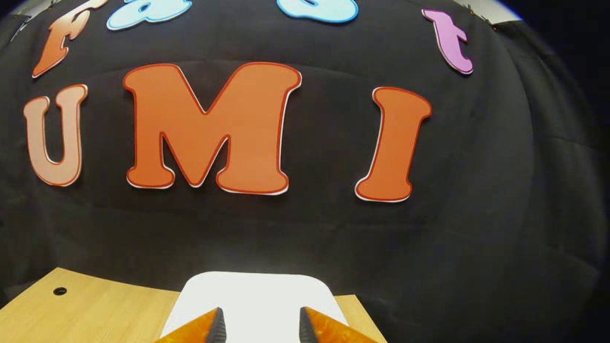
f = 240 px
Relative to the camera, the surface at <139, 340> sits at a depth of two hundred ninety-nine millimetres.
Seen from the camera, the surface at <345, 67> lies at a depth of four hundred twenty-eight millimetres.
The distance from the camera to the surface at <164, 289> is five hundred twelve millimetres.
The distance of the surface at <345, 67> from the surface at <139, 340> is about eight hundred eight millimetres.
